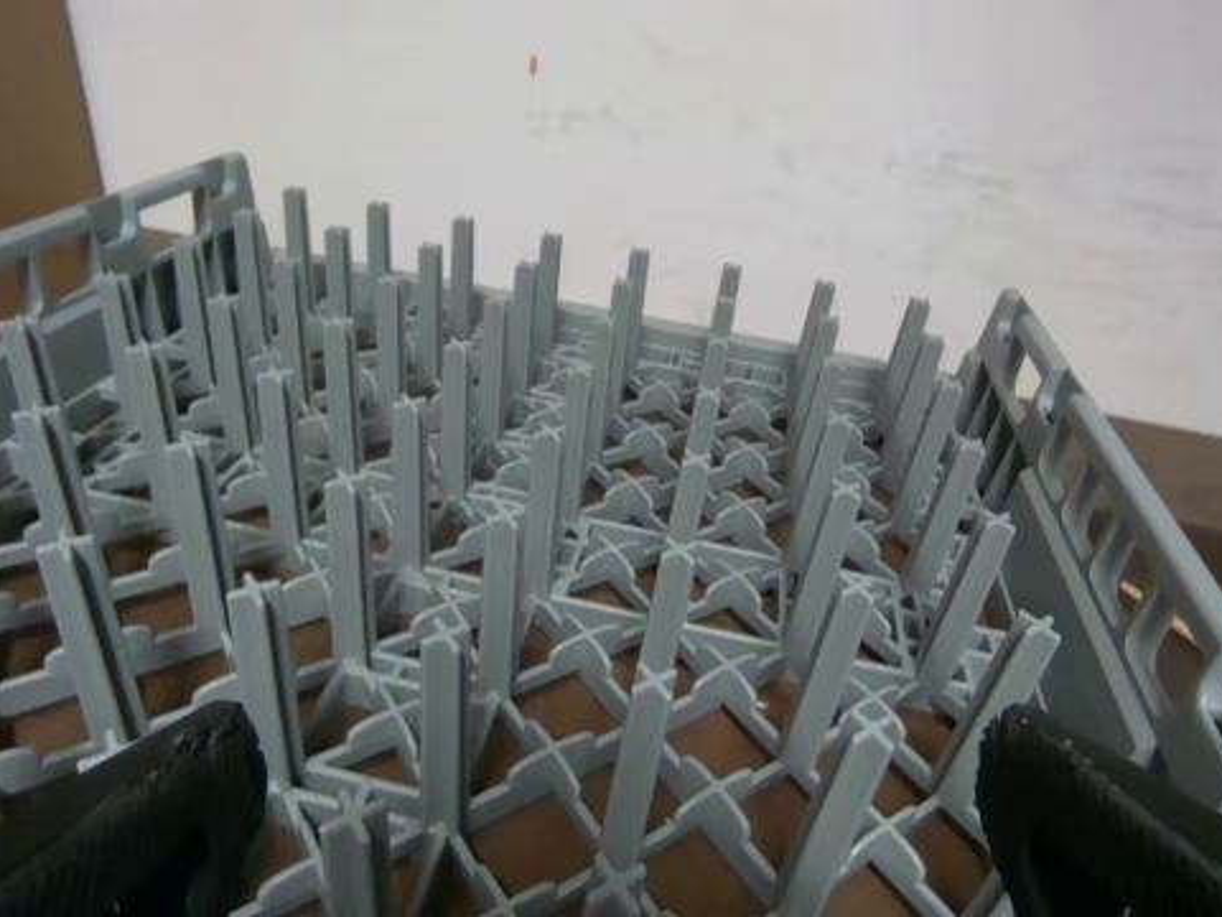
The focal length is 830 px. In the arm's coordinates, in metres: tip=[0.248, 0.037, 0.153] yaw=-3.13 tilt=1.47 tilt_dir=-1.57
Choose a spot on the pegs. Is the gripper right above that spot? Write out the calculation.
Pegs: at (665, 612)
Spot straight below the gripper: below the image
Error right in the image ~ 0.030 m
Error up in the image ~ 0.134 m
Image right, in the arm's axes = (cos(yaw), sin(yaw)) = (cos(-3.13), sin(-3.13)) = (-1.000, -0.012)
Image up, in the arm's axes = (-sin(yaw), cos(yaw)) = (0.012, -1.000)
Move = error right * image right + error up * image up = 0.030 * (-1.000, -0.012) + 0.134 * (0.012, -1.000) = (-0.028, -0.134) m
New position = tip + move = (0.248, 0.037) + (-0.028, -0.134) = (0.220, -0.097) m
Distance to move = sqrt((-0.028)**2 + (-0.134)**2) = 0.137 m
Lined up (within 0.02 m)? 0.137 >= 0.02, so no
